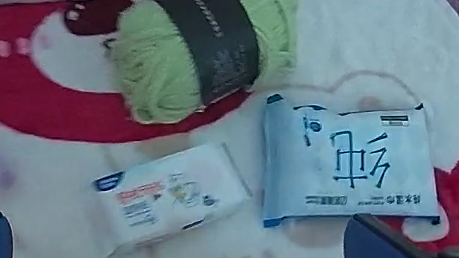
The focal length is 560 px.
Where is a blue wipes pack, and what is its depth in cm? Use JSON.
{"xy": [348, 168], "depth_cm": 34.2}
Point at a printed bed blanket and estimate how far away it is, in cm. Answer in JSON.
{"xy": [355, 92], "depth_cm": 39.4}
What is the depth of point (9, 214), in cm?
31.6
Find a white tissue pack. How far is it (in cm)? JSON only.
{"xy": [169, 206], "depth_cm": 31.8}
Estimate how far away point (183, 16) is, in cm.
32.4
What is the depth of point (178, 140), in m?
0.356
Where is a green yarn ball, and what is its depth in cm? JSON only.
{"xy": [206, 55], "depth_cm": 31.8}
